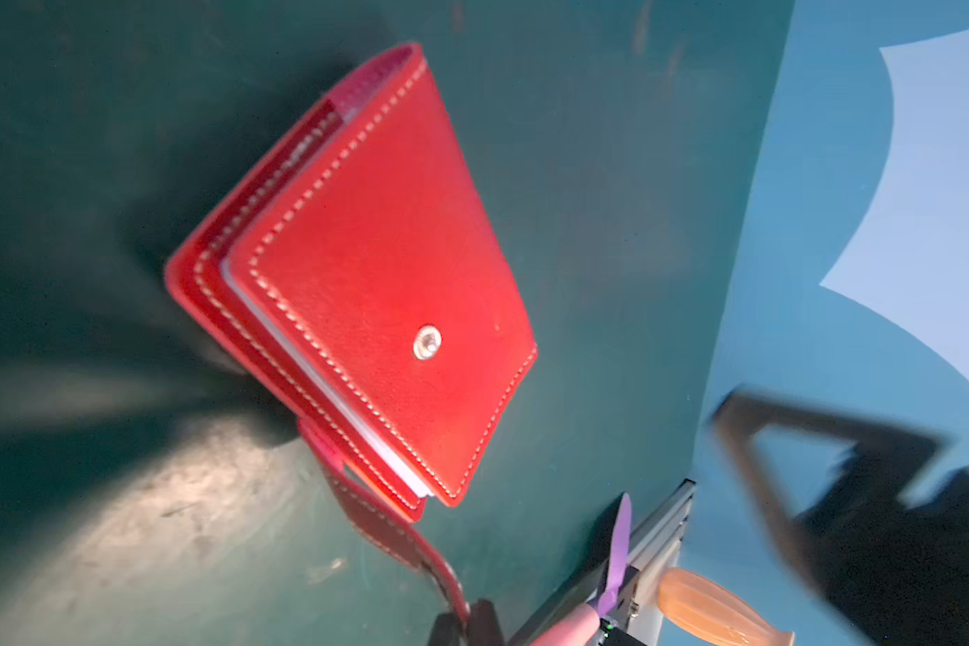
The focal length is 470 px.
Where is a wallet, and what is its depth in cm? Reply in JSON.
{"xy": [340, 272], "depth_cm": 9.7}
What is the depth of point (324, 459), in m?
0.119
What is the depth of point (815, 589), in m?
0.170
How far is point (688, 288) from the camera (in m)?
0.380
